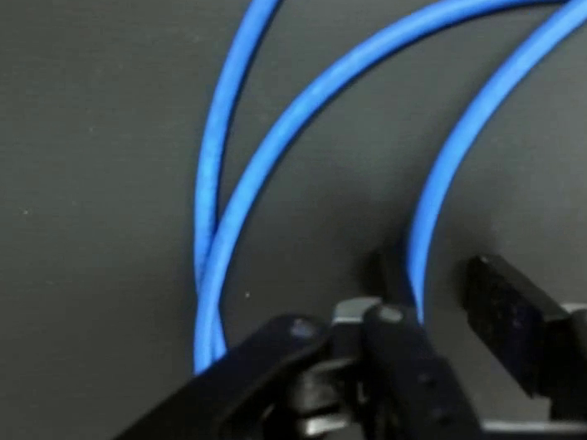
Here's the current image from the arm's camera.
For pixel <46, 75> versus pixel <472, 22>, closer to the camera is pixel <472, 22>.
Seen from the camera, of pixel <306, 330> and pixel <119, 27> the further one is pixel <119, 27>.
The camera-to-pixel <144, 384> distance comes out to 19.6 cm.
